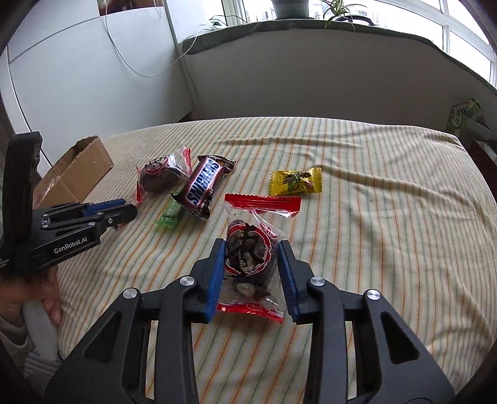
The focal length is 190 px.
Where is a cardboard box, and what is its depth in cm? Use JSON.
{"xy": [87, 162], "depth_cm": 22.3}
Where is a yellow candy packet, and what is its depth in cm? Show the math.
Location: (285, 183)
Edge pixels: (270, 183), (321, 179)
Size in pixels = sqrt((321 - 270)^2 + (183 - 179)^2) = 51 px
True size: about 4.7 cm
Distance = focal length * true size / size in pixels = 190 * 4.7 / 51 = 17.5 cm
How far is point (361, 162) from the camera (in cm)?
18.1
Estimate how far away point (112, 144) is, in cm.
35.9
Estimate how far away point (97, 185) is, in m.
0.249
